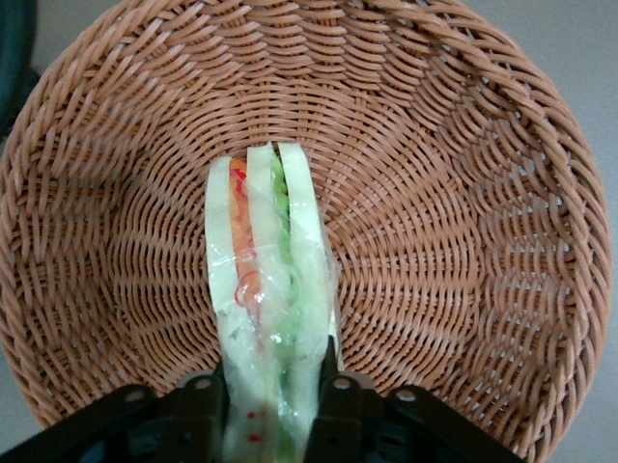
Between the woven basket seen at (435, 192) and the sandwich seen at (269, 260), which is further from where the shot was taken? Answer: woven basket
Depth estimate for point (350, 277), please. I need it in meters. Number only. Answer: 0.210
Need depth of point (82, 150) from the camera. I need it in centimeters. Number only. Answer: 19.2
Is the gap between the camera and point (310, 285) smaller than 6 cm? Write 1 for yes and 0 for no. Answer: 0
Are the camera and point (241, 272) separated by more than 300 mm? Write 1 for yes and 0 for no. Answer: 0
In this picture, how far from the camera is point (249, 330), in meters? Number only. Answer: 0.132
